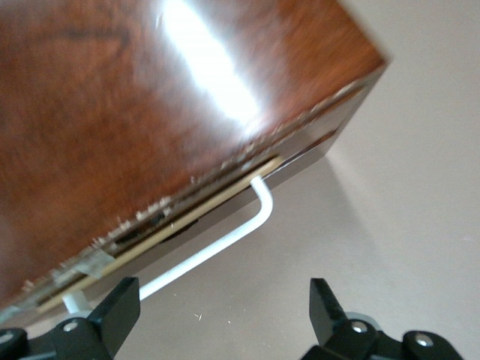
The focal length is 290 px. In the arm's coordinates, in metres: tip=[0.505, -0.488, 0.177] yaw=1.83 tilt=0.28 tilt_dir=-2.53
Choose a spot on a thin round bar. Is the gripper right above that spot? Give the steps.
Thin round bar: at (225, 244)
Spot straight below the gripper: (250, 261)
Error right in the image ≈ -0.004 m
Error up in the image ≈ 0.026 m
Image right, in the arm's axes = (cos(yaw), sin(yaw)) = (cos(1.83), sin(1.83)) = (-0.256, 0.967)
Image up, in the arm's axes = (-sin(yaw), cos(yaw)) = (-0.967, -0.256)
Move = error right × image right + error up × image up = -0.004 × (-0.256, 0.967) + 0.026 × (-0.967, -0.256) = (-0.024, -0.011) m
Target = tip + move = (0.505, -0.488) + (-0.024, -0.011) = (0.481, -0.499) m
Distance to move = √((-0.024)² + (-0.011)²) = 0.026 m
Lined up (within 0.02 m)? 0.026 ≥ 0.02, so no
